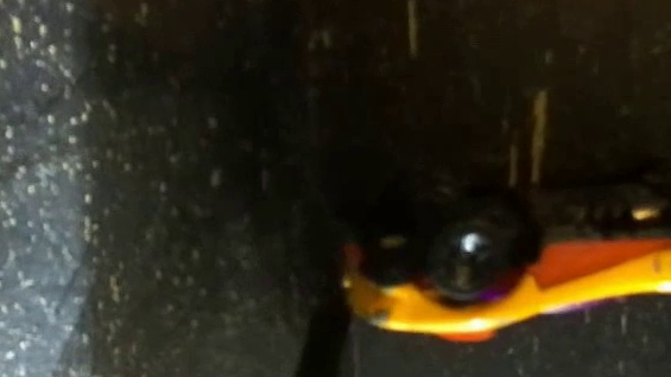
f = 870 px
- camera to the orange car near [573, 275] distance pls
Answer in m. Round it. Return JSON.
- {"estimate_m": 0.13}
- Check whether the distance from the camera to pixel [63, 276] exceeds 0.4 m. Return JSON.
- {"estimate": false}
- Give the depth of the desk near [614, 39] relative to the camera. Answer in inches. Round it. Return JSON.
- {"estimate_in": 6}
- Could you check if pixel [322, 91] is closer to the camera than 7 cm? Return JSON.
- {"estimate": false}
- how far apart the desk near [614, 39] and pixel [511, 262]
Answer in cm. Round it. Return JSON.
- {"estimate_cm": 5}
